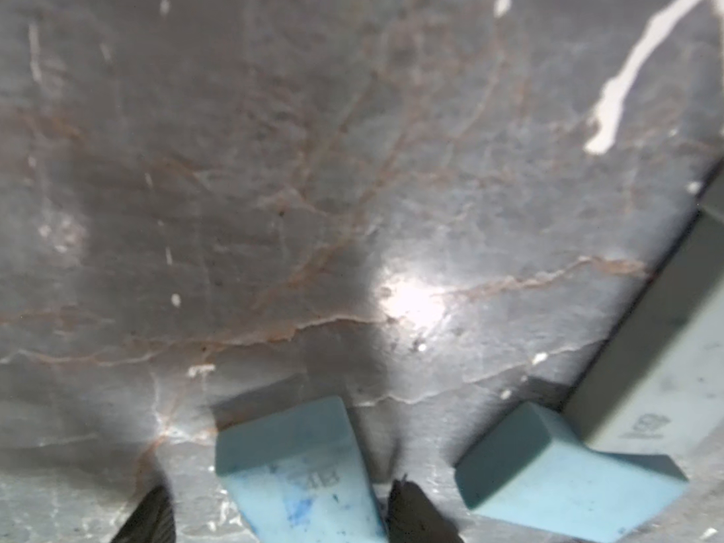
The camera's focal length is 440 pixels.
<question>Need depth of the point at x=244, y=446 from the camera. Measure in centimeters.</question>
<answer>About 7.8 cm</answer>
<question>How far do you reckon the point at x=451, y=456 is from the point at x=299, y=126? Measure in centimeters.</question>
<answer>About 7.8 cm</answer>
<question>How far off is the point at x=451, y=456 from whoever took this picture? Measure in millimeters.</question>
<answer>About 103 mm</answer>
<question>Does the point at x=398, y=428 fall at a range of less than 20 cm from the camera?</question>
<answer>Yes</answer>
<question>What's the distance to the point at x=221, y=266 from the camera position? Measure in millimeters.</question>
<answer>About 63 mm</answer>
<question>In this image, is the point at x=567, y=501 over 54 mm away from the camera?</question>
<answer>Yes</answer>
